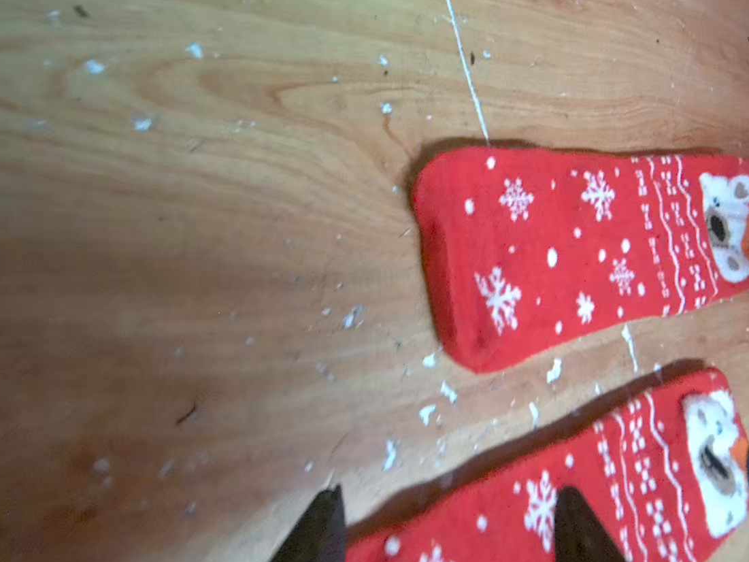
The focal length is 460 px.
Q1. What distance is the red snowflake sock located at (569, 243) from the robot's fingertips?
A1. The red snowflake sock located at (569, 243) lies roughly 13.2 cm from the fingertips.

